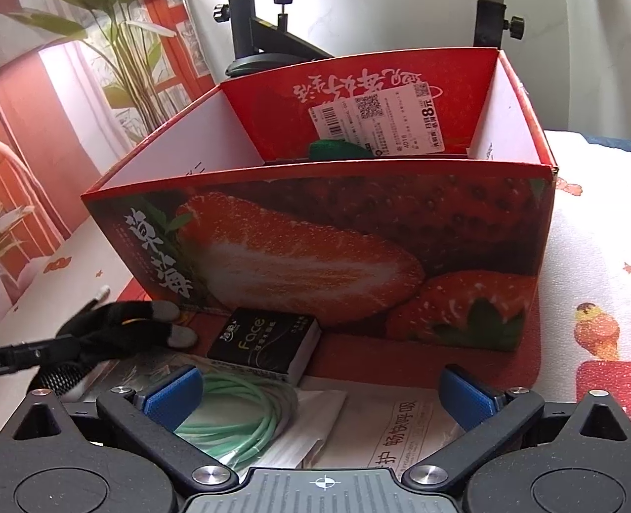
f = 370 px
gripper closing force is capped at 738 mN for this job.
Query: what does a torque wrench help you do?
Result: it lets you tighten a bolt or nut to a specific torque.
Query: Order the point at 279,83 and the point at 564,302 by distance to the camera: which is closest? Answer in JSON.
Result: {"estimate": "point at 564,302"}
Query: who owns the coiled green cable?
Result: can't tell from the photo
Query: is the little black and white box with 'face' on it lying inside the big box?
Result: no, it's in front of it
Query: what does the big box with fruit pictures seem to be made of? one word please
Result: cardboard
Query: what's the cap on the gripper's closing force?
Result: 738 mN
